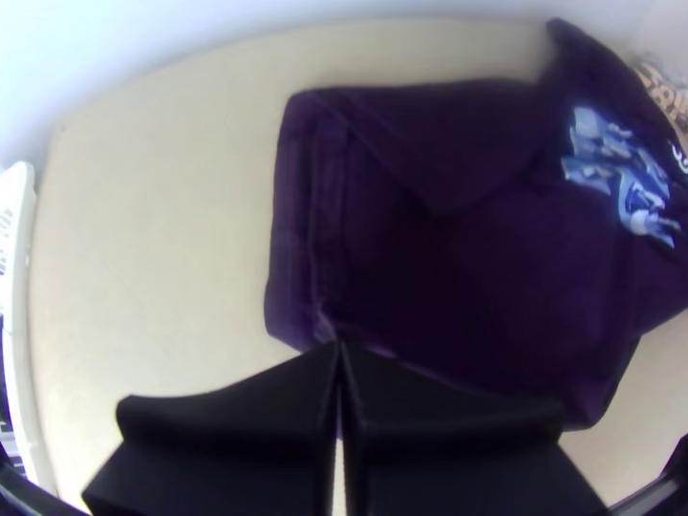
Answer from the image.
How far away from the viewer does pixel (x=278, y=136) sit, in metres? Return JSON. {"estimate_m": 0.265}
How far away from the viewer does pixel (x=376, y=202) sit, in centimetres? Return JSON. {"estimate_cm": 23.3}
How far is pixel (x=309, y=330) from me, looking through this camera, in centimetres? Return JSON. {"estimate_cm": 20.2}
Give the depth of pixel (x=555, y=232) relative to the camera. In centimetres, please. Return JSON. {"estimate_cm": 22.9}
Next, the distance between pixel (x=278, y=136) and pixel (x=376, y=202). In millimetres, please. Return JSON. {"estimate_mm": 107}
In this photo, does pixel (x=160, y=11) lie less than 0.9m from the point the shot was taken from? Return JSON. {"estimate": true}
